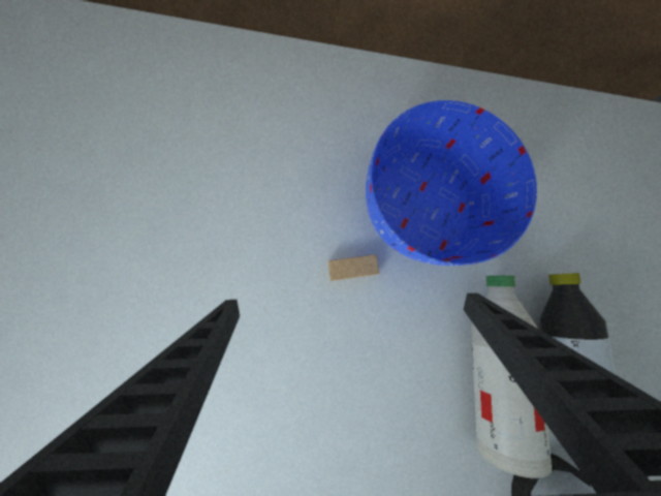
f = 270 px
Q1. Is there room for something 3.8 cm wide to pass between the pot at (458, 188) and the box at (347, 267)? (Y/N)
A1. N

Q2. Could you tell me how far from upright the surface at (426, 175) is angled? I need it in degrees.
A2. 90 deg

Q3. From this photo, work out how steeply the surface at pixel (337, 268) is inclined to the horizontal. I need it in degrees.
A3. 0 deg

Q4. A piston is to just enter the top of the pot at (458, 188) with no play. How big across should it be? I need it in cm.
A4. 17.5 cm

